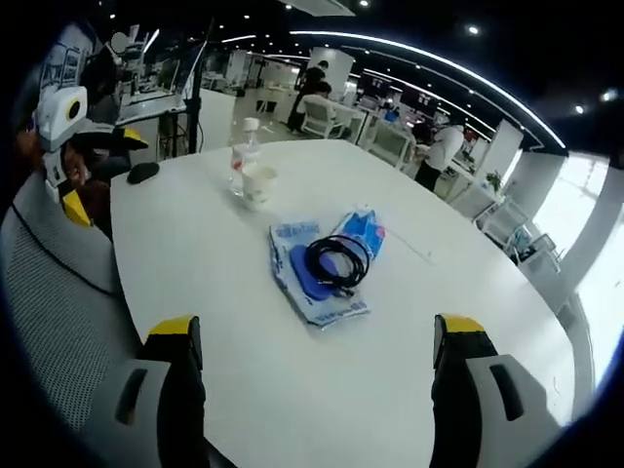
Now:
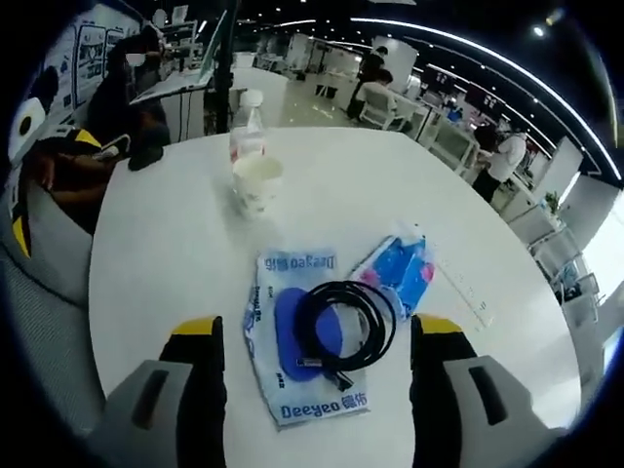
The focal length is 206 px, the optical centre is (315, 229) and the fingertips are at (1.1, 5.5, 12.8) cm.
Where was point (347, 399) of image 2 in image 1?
[354, 305]
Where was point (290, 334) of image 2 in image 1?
[305, 271]
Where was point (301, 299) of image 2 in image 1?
[306, 251]
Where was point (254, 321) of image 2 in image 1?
[279, 267]
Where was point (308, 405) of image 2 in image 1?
[331, 312]
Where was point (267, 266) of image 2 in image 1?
[277, 234]
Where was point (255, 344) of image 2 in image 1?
[285, 281]
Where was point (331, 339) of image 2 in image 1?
[332, 269]
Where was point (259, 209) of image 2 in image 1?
[262, 200]
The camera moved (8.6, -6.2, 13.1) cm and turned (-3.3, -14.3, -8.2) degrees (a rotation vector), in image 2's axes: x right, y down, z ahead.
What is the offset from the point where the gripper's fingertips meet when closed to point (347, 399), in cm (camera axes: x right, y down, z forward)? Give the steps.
Same point in image 1: (354, 305)
Lens distortion: too large to triangulate
Estimated depth ≈ 15.7 cm
Right of the camera ≈ 3.3 cm
Down from the camera ≈ 17.5 cm
Offset = (right, down, depth) − fingertips = (3.3, 17.5, 15.7) − (1.1, 5.5, 12.8) = (2.2, 12.0, 2.9) cm
Between the fingers? no
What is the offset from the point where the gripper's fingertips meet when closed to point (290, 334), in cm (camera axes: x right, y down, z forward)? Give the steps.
Same point in image 1: (305, 271)
Lens distortion: too large to triangulate
Estimated depth ≈ 20.1 cm
Right of the camera ≈ -2.8 cm
Down from the camera ≈ 11.3 cm
Offset = (right, down, depth) − fingertips = (-2.8, 11.3, 20.1) − (1.1, 5.5, 12.8) = (-3.9, 5.8, 7.3) cm
Between the fingers? no
